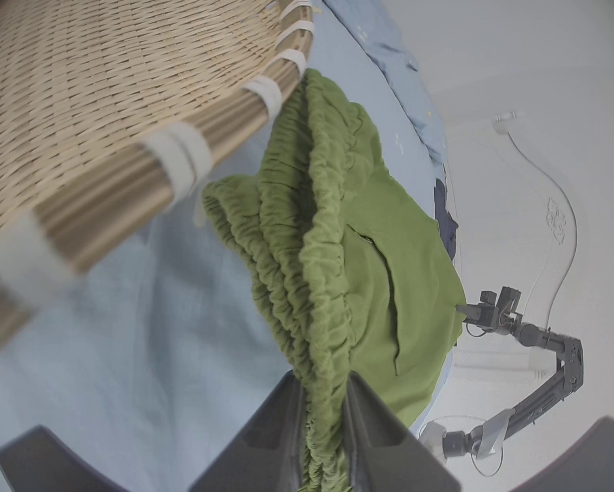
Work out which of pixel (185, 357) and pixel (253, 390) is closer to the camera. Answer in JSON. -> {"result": "pixel (185, 357)"}
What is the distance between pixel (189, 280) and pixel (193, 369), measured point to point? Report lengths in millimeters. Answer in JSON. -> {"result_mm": 45}
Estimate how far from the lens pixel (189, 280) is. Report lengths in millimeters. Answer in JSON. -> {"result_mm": 92}
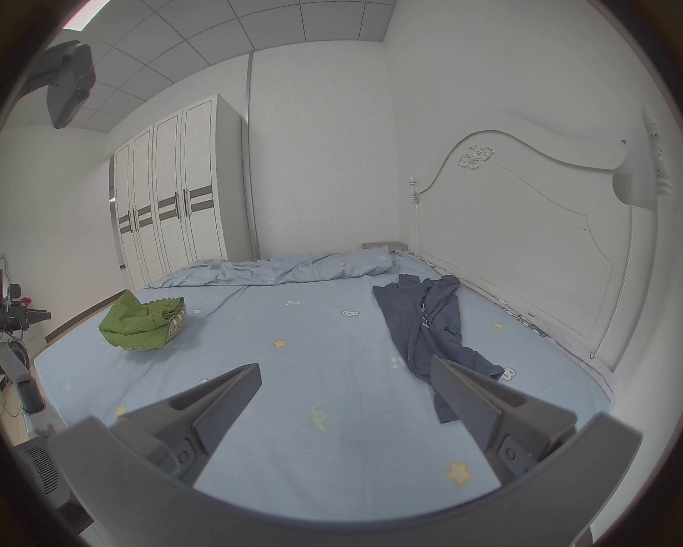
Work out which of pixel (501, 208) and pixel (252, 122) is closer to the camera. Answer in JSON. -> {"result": "pixel (501, 208)"}
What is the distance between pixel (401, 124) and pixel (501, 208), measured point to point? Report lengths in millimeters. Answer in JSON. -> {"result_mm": 1405}
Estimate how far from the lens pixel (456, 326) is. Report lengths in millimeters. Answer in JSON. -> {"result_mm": 413}
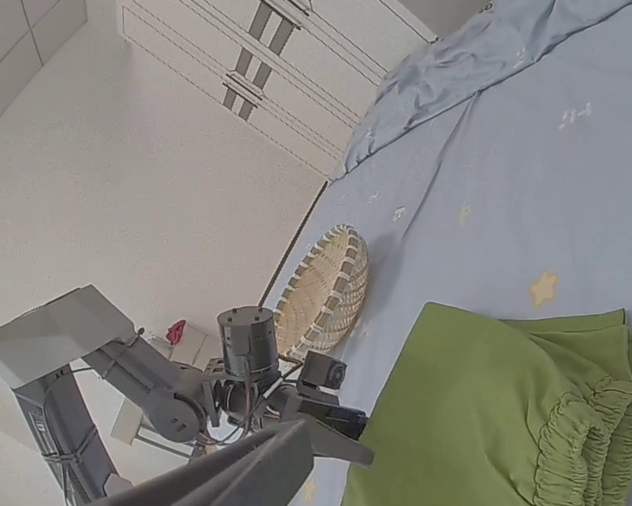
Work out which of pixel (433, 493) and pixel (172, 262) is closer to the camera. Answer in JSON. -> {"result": "pixel (433, 493)"}
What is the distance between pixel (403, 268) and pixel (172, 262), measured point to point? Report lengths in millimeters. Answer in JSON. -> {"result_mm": 3219}
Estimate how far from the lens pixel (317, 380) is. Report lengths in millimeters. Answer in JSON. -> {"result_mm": 408}
